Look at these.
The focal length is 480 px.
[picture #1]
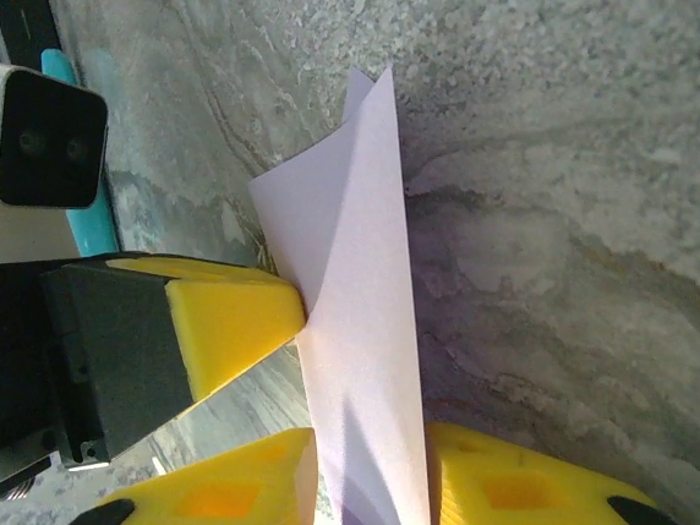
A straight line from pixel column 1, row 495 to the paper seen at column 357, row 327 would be 12cm long.
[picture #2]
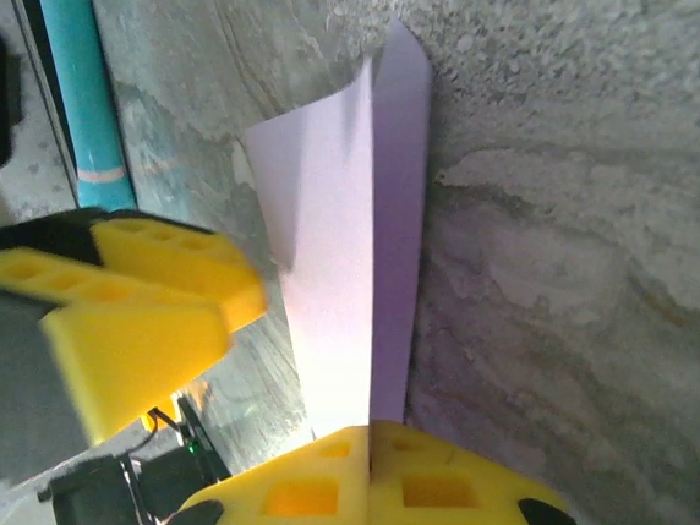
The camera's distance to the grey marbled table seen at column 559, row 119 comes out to 7cm.
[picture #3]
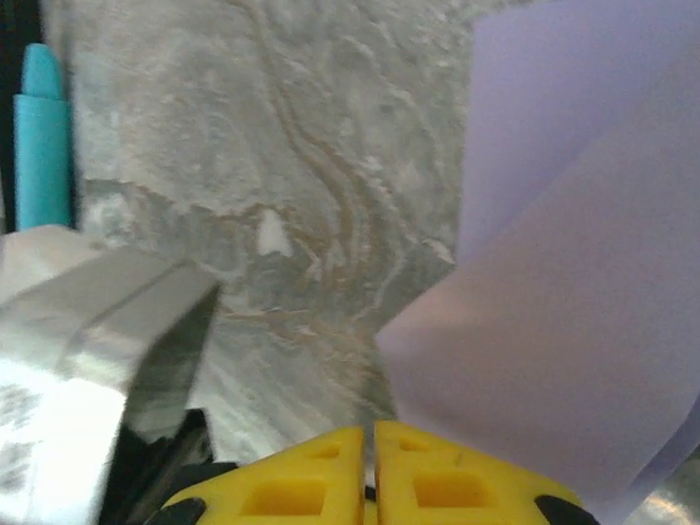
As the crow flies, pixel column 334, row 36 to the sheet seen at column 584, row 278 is 10cm.
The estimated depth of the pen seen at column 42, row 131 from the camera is 35cm.
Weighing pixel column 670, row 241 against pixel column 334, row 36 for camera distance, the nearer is pixel column 670, row 241.
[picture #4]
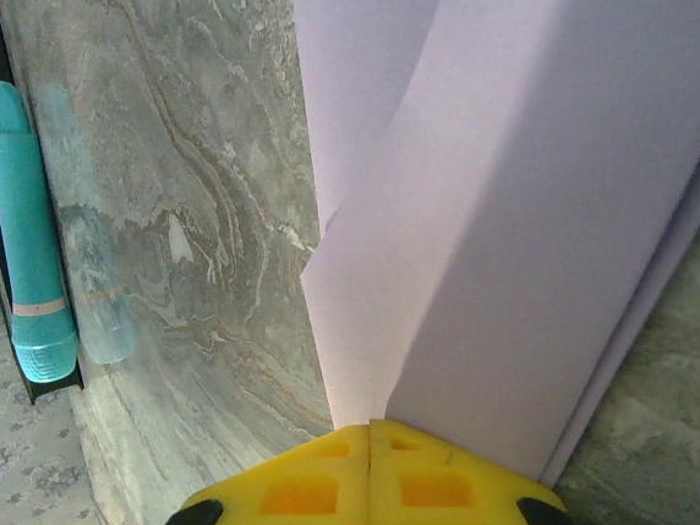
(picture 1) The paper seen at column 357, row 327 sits 13cm from the camera.
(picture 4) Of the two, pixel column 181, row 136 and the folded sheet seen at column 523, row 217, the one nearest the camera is the folded sheet seen at column 523, row 217.
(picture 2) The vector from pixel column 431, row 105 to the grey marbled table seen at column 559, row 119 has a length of 3cm.
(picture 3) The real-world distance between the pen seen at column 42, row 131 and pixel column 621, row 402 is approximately 40cm.
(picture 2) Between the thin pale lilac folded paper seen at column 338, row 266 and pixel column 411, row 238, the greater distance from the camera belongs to the thin pale lilac folded paper seen at column 338, row 266.
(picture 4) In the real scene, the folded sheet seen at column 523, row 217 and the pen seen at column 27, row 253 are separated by 42cm, point to point.
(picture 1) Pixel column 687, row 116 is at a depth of 6cm.
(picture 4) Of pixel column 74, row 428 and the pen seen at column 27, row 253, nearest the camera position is the pen seen at column 27, row 253.
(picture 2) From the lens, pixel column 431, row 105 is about 9cm away.
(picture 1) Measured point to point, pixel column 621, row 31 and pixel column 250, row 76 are 11cm apart.
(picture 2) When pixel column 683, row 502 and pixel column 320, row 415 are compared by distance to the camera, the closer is pixel column 683, row 502.
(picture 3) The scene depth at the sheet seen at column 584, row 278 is 9cm.
